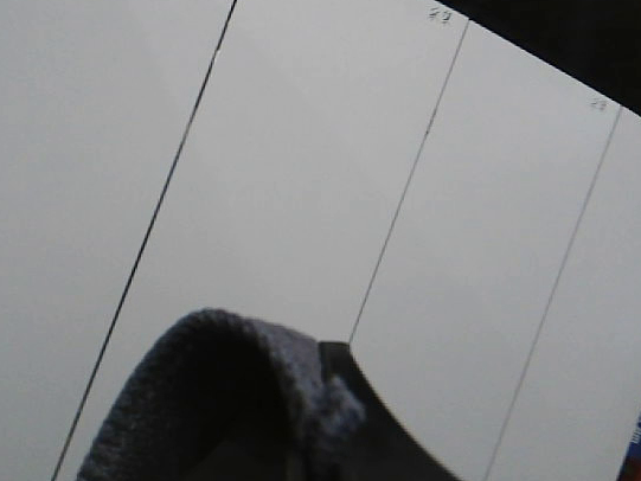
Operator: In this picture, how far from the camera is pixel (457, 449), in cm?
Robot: About 121.8cm
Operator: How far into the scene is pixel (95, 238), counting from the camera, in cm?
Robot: About 94.1cm
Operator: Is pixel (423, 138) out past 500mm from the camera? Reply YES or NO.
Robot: YES
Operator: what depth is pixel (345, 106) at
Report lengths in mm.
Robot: About 1068mm
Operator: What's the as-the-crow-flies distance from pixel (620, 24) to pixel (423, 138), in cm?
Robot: About 391.1cm
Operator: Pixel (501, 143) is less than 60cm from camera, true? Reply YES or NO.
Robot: NO
